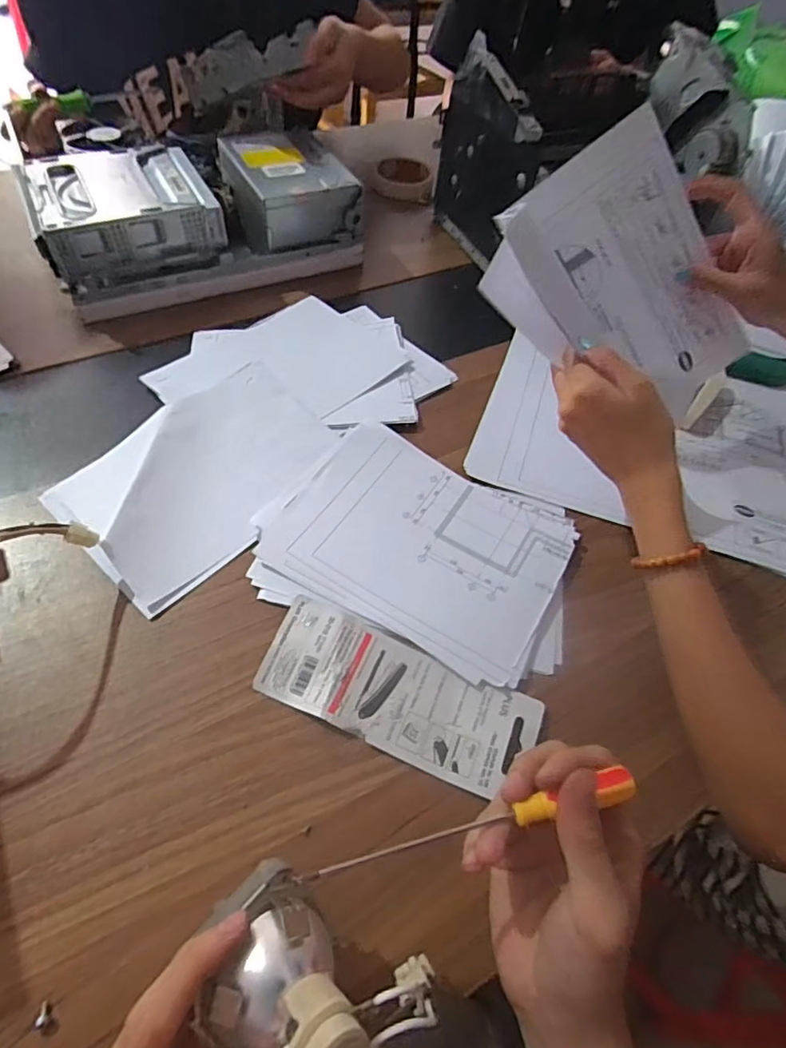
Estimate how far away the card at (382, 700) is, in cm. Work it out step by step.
Endpoints: (277, 630), (531, 748)
Real size ≈ 18.2 cm
Size in the image = √((531 − 277)² + (748 − 630)²) = 280 px
Focal length ≈ 540 px
Depth = focal length × real size / size in the image = 540 × 18.2 / 280 = 35.1 cm
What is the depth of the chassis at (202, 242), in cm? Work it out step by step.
Endpoints: (29, 230), (362, 196)
Real size ≈ 36.8 cm
Size in the image = √((362 − 29)² + (230 − 196)²) = 335 px
Depth = focal length × real size / size in the image = 540 × 36.8 / 335 = 59.3 cm
